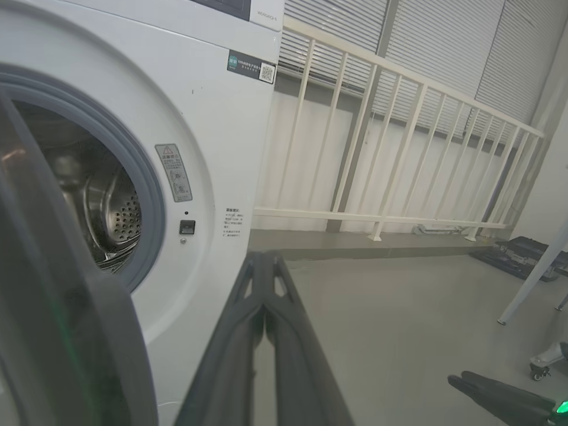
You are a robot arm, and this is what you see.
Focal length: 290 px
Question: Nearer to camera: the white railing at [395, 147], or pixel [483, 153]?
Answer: the white railing at [395, 147]

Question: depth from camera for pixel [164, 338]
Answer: 43.0 cm

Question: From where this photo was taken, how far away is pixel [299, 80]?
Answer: 120.2 cm

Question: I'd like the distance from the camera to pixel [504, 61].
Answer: 169.2 cm

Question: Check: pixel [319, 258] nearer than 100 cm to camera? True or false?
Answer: false

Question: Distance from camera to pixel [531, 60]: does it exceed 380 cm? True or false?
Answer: false

